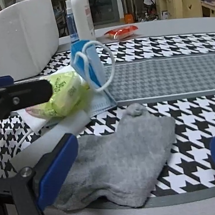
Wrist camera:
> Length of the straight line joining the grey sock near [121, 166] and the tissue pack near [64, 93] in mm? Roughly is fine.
roughly 95 millimeters
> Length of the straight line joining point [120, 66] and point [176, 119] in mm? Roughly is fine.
roughly 157 millimeters
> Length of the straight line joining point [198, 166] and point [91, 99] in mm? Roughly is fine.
roughly 149 millimeters
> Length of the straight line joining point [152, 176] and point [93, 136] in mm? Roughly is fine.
roughly 66 millimeters
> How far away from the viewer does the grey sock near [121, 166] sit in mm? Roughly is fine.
Estimated at 136 millimeters.
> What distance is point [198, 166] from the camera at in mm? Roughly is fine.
Close to 126 millimeters.
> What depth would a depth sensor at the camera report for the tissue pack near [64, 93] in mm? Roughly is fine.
Estimated at 183 millimeters.
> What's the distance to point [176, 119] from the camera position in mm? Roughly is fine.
Approximately 173 millimeters.
